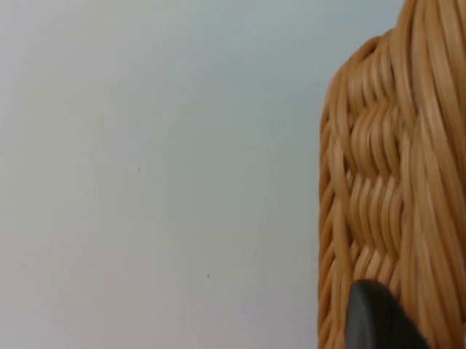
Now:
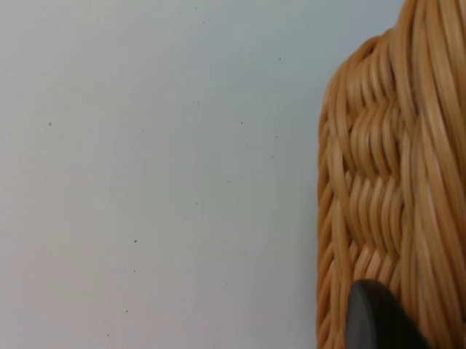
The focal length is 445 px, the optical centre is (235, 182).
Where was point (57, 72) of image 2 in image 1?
[150, 117]
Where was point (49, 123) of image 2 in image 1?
[141, 163]
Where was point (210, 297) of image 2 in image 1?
[278, 335]
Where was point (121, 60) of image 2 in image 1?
[205, 106]
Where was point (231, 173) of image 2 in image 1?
[300, 213]
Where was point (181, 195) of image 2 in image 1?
[253, 233]
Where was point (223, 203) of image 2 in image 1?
[292, 243]
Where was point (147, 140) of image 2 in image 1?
[225, 180]
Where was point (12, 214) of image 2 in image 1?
[106, 245]
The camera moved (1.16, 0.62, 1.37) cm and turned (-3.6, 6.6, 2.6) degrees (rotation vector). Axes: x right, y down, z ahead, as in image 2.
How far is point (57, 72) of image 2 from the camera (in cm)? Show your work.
In image 1: (150, 117)
Lens distortion: small
Without the rotation = (150, 117) rotated by (3.6, -6.6, -2.6) degrees = (90, 91)
Shift in x = 90 − 57 = 33 px
Pixels from centre = 90 − 235 = -145 px
Depth = (focal length × move right − pixels from centre × move ahead) / shift = (445 × 1.16 − (-145) × 1.37) / 33 = (516.2 − (-198.65)) / 33 = 714.85 / 33 = 21.7 cm
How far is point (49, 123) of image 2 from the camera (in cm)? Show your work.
In image 1: (141, 163)
Lens distortion: small
Without the rotation = (141, 163) rotated by (3.6, -6.6, -2.6) degrees = (84, 139)
Shift in x = 84 − 49 = 35 px
Pixels from centre = 84 − 235 = -151 px
Depth = (focal length × move right − pixels from centre × move ahead) / shift = (445 × 1.16 − (-151) × 1.37) / 35 = (516.2 − (-206.87)) / 35 = 723.07 / 35 = 20.7 cm
